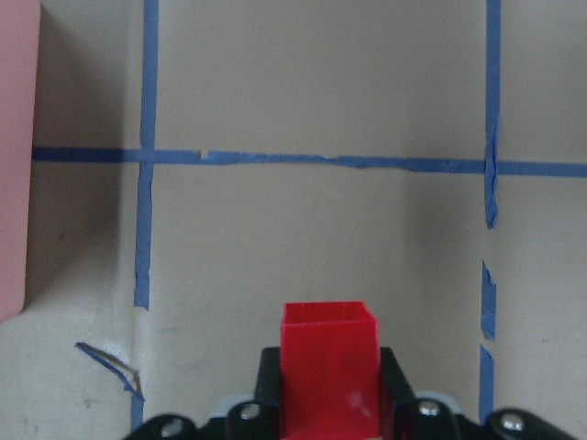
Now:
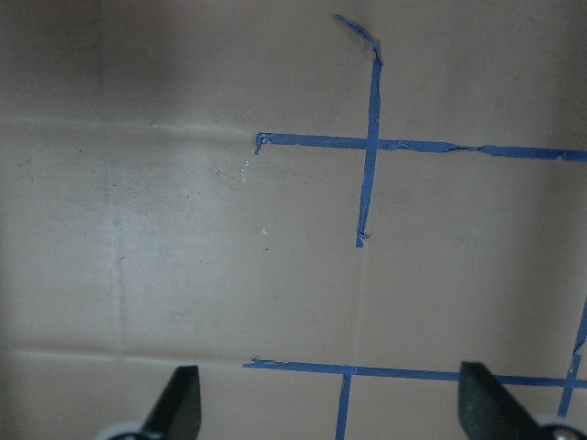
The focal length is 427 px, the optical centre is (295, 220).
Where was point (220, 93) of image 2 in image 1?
out of view
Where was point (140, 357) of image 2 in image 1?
out of view
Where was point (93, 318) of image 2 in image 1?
out of view
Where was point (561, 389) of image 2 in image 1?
out of view
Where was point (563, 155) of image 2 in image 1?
out of view
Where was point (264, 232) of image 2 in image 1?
out of view
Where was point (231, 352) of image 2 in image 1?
out of view
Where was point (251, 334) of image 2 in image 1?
out of view
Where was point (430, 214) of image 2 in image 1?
out of view
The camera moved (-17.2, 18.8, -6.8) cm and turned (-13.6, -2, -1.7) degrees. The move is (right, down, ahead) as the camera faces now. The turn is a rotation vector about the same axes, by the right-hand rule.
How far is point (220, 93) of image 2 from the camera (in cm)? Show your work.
Match in image 1: out of view, so can't triangulate
Depth ≈ 39.3 cm
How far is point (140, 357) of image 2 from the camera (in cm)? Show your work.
Match in image 1: out of view, so can't triangulate
Depth ≈ 46.3 cm
